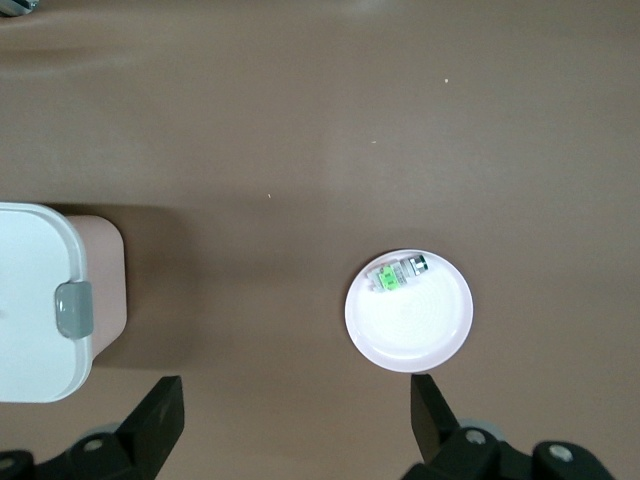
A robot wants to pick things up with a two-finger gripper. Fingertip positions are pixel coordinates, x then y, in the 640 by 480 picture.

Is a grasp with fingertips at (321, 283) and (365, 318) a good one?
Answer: No

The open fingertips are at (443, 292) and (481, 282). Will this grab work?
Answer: Yes

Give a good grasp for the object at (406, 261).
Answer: [[404, 288], [409, 243]]

